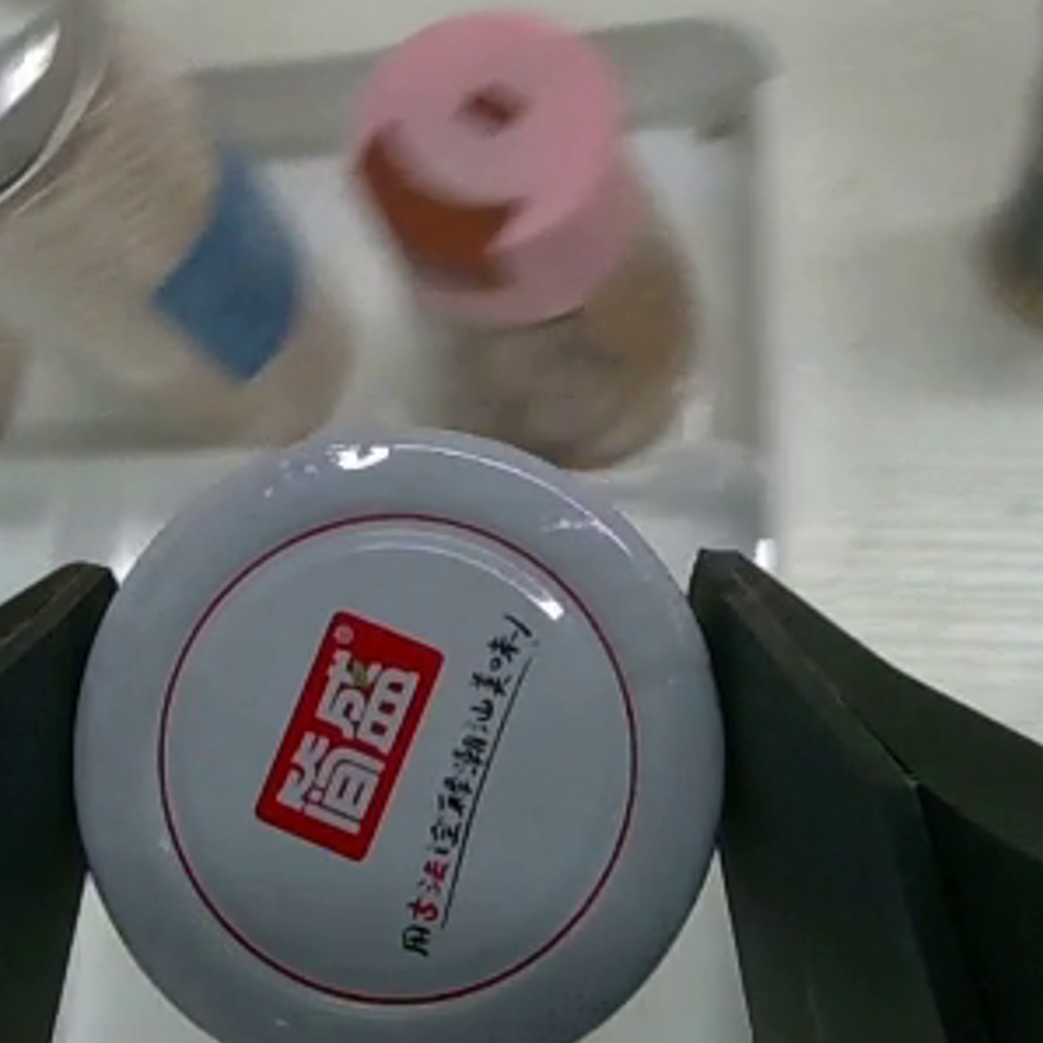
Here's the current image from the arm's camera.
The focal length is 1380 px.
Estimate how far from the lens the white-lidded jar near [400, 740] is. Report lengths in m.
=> ~0.126 m
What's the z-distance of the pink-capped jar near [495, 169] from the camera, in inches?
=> ~9.0 in
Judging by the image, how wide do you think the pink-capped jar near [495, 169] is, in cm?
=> ~4.5 cm
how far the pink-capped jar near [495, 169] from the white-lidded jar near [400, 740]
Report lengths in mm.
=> ~125 mm
